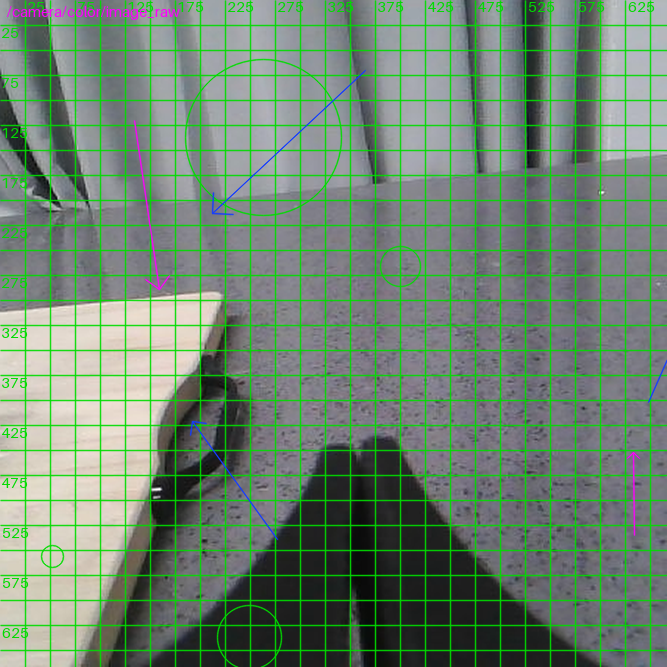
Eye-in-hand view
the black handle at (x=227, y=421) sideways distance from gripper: left 5.7 cm
